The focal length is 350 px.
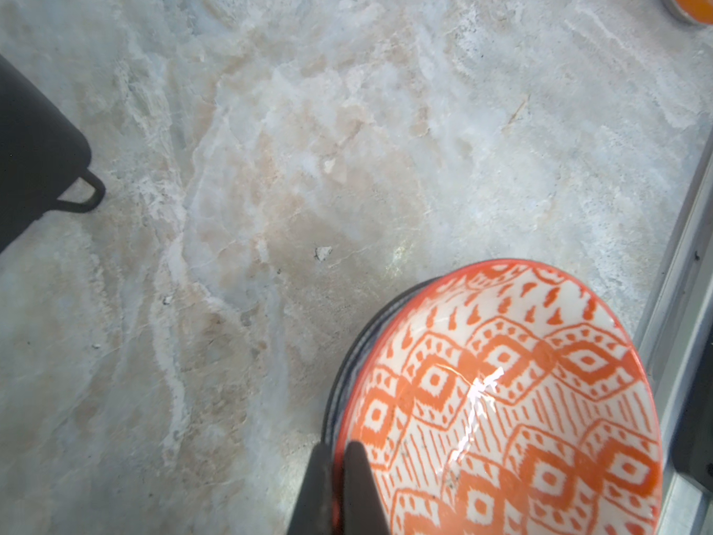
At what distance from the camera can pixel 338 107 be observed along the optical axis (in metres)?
0.187

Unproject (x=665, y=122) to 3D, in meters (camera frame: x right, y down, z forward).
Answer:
(0.207, -0.091, 0.248)

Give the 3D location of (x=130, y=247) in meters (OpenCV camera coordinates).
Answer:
(-0.103, -0.009, 0.153)

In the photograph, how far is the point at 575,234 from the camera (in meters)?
0.220

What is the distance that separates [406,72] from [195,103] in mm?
116

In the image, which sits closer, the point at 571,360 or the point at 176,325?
the point at 571,360

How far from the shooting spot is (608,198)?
0.230 meters

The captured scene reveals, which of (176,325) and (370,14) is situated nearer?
(176,325)

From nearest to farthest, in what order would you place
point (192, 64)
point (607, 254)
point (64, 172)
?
point (64, 172)
point (192, 64)
point (607, 254)

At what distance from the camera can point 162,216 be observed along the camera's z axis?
0.158 metres

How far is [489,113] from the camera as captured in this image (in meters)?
0.212

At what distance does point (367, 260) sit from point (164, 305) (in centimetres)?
9.9

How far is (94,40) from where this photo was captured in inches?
6.16

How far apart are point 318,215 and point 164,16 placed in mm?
119

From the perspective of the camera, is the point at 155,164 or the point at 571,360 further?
the point at 155,164

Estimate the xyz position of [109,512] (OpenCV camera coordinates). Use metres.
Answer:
(-0.104, 0.096, 0.142)

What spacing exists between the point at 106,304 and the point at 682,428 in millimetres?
320

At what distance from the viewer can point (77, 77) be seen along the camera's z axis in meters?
0.153

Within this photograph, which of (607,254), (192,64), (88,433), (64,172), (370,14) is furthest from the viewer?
(607,254)

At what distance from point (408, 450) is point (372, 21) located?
8.13 inches

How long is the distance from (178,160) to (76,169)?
0.045 m

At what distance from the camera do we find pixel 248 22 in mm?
178

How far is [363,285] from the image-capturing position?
18.1 cm
